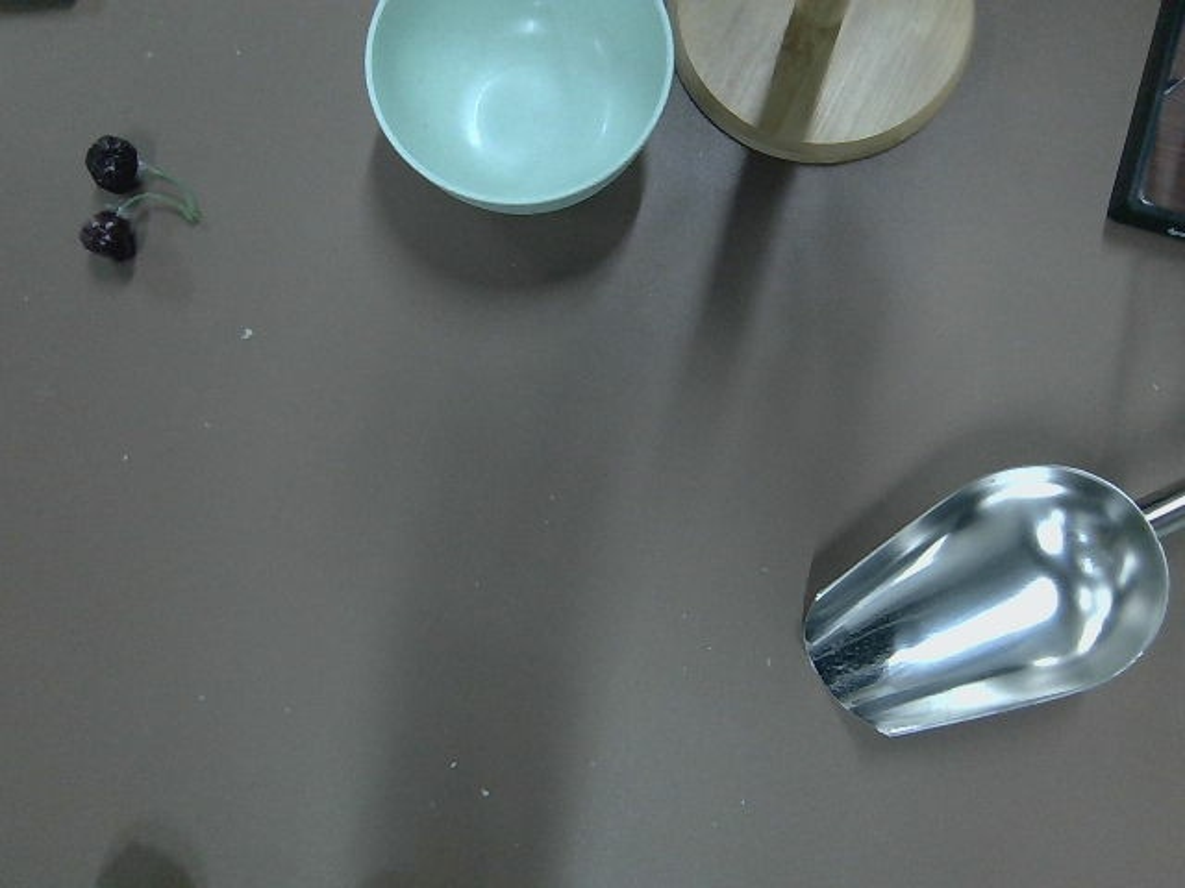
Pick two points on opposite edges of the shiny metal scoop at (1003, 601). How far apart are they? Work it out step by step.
True size ≈ 9.9 cm
Edges: (974, 482), (1029, 703)
Size in the image = √((1029 − 974)² + (703 − 482)²) = 228 px
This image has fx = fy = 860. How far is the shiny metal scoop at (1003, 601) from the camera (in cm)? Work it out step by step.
Distance from the camera = focal length × true size / size in the image = 860 × 9.9 / 228 = 37.3 cm
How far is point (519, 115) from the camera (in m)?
0.418
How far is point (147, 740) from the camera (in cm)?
40.1
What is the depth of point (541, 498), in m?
0.407
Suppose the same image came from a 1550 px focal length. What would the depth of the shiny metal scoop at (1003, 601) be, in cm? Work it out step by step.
Distance from the camera = focal length × true size / size in the image = 1550 × 9.9 / 228 = 67.3 cm
